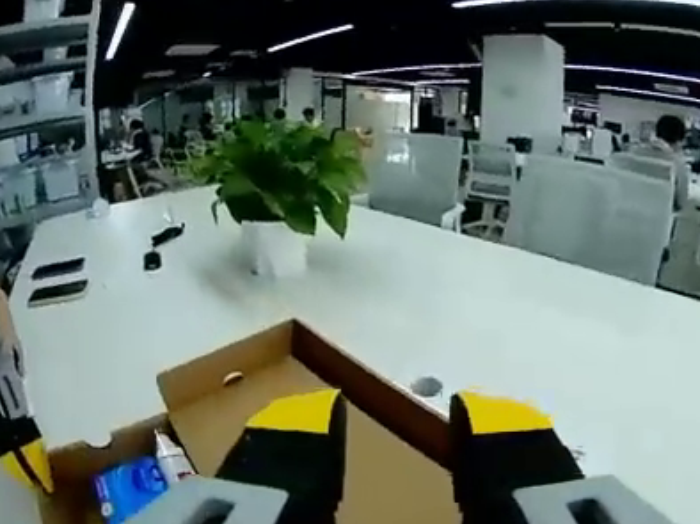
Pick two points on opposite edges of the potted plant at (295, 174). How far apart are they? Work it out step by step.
Physical size ≈ 28.6 cm
Opposite edges: (239, 221), (346, 133)
Size in the image = sqrt((346 - 239)^2 + (221 - 133)^2) = 139 px
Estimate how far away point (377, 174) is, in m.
2.09
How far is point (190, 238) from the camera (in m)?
0.99
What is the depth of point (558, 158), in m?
0.96
